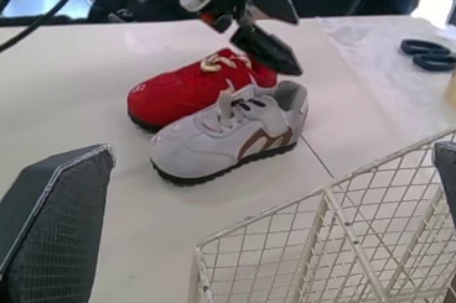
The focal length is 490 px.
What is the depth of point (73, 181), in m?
0.08
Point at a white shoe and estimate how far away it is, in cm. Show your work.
Location: (252, 125)
Edges: (152, 159), (306, 102)
Span in the image = √((306 - 152)² + (159 - 102)²) = 164 px
Physical span ≈ 16.2 cm
Depth = focal length · physical span / span in the image = 490 · 16.2 / 164 = 48.4 cm
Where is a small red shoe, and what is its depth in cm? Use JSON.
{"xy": [169, 97], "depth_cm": 48.1}
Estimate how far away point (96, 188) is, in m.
0.09
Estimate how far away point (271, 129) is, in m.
0.45
